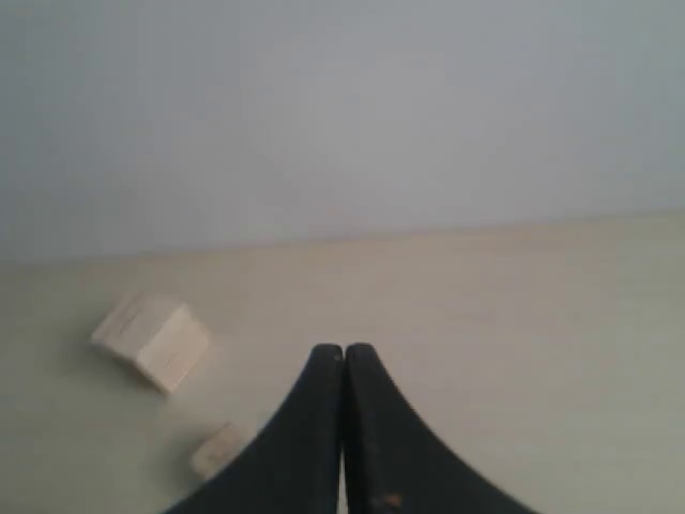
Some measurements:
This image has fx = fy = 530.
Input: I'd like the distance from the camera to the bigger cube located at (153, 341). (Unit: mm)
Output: 543mm
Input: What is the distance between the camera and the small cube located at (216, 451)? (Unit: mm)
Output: 475mm
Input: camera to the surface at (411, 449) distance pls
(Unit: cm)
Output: 7.6cm
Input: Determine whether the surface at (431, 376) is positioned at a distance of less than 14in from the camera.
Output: No
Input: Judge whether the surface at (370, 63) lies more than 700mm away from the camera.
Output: No
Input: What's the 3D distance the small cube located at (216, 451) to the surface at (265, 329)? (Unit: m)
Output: 0.169m
